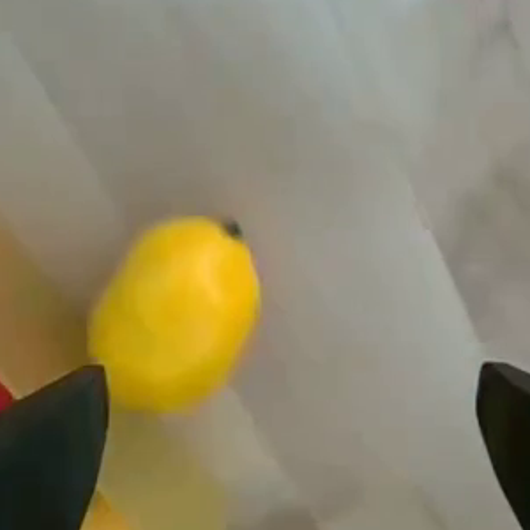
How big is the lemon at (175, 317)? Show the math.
True size: about 6.4 cm
Edges: (126, 405), (226, 228)
Size in pixels = sqrt((226 - 126)^2 + (405 - 228)^2) = 203 px
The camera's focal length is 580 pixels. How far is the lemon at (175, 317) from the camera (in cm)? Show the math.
Depth = focal length * true size / size in pixels = 580 * 6.4 / 203 = 18.3 cm
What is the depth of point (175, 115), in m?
0.196
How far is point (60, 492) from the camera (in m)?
0.083
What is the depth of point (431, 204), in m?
0.206
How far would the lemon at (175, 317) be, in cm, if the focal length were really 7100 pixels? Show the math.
Depth = focal length * true size / size in pixels = 7100 * 6.4 / 203 = 223.8 cm
